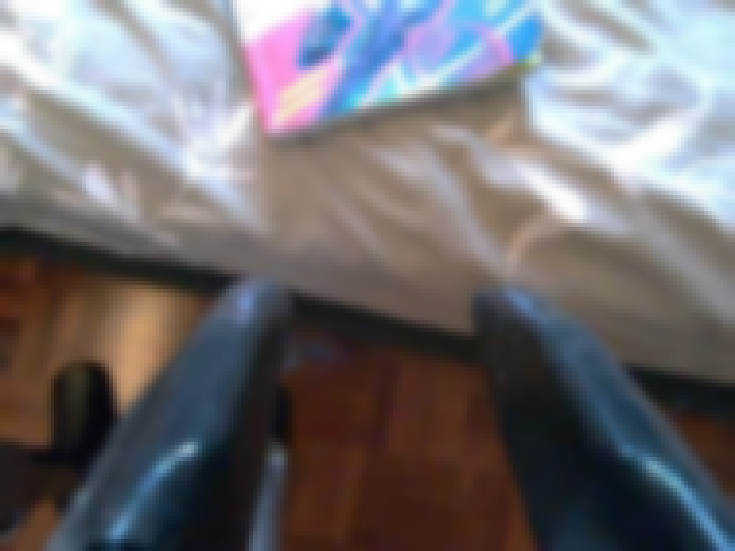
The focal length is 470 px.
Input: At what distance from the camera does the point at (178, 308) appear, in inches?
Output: 26.1
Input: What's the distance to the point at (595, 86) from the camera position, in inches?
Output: 9.7
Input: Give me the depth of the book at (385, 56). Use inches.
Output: 9.2
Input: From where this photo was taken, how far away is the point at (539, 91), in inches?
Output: 9.7
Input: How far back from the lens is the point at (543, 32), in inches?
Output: 8.9
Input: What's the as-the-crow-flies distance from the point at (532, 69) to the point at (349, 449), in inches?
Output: 22.0
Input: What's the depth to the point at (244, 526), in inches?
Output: 2.7
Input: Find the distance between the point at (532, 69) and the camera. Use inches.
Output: 9.3
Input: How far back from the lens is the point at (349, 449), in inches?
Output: 25.6
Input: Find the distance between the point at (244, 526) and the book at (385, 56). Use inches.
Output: 8.8
